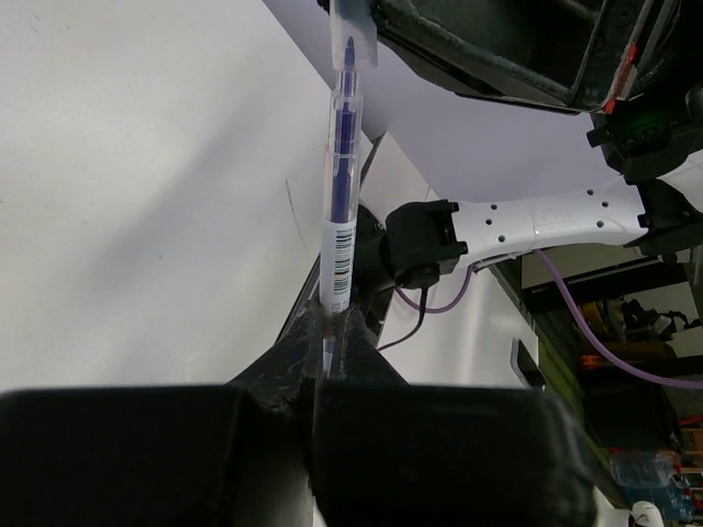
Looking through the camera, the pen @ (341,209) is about 11 cm away.
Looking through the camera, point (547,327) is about 373 cm away.
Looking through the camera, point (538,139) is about 66 cm away.
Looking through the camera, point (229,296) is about 41 cm away.
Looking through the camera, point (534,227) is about 44 cm away.
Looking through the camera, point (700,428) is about 356 cm away.
